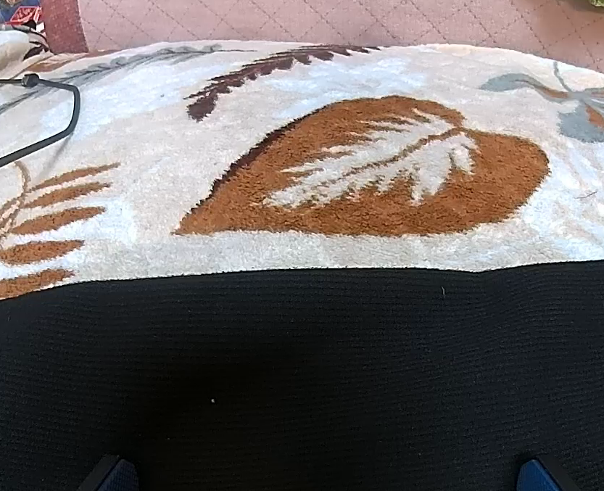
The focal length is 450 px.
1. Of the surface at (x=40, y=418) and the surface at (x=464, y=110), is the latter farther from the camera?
yes
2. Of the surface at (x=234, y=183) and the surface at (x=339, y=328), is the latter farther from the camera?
no
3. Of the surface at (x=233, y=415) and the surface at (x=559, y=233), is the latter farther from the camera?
yes
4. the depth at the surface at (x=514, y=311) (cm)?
The surface at (x=514, y=311) sits about 12.3 cm away.
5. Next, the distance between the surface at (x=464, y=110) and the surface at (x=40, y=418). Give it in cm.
Approximately 24.1 cm.
